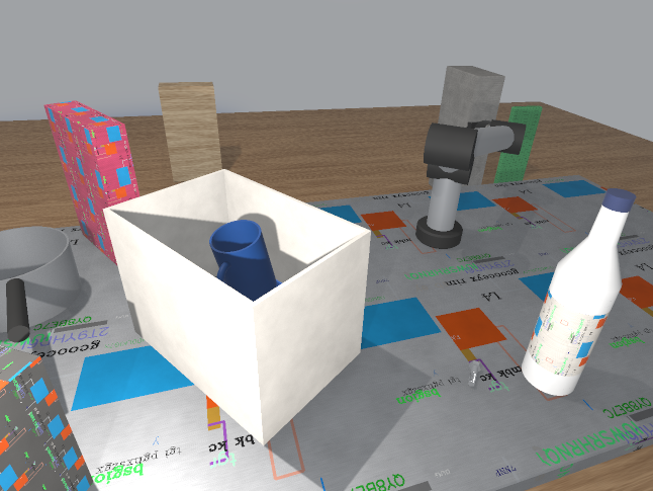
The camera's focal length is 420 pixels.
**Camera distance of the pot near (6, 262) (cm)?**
79cm

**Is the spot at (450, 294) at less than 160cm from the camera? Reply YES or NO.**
YES

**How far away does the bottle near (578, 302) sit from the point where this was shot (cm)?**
52cm

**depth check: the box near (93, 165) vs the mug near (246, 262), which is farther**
the box

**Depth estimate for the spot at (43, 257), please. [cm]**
81cm

